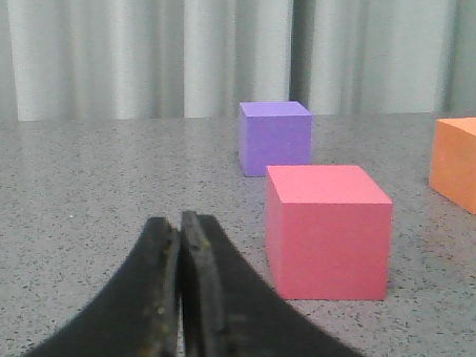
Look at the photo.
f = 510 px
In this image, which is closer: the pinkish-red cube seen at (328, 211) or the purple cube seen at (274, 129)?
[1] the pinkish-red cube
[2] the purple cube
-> 1
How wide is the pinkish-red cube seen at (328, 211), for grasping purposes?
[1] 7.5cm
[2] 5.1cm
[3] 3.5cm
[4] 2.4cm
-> 1
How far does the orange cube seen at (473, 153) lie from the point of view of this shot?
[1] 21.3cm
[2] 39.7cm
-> 2
